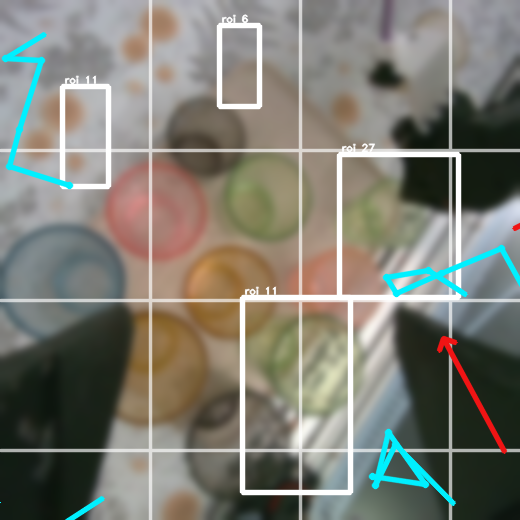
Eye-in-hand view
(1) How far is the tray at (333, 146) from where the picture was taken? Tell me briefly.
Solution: Estimated at 51.5 centimetres.
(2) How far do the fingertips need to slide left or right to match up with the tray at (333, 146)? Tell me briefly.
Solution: Maybe 8.5 centimetres to the right.
